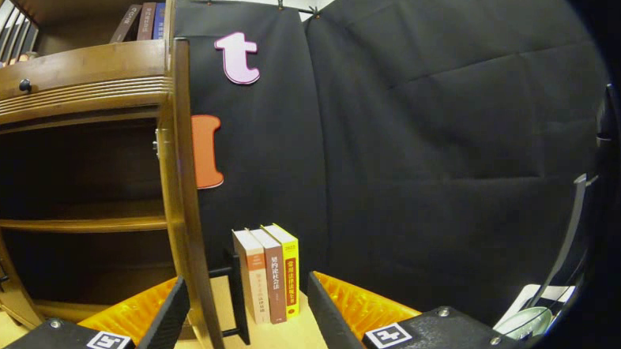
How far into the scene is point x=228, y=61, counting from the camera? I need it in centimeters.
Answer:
99.6
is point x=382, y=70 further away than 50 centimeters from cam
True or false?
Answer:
True.
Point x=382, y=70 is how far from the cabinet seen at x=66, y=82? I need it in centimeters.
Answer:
107.6
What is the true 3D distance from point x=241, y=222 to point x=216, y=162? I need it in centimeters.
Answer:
31.8
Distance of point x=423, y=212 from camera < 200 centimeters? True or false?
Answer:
True.
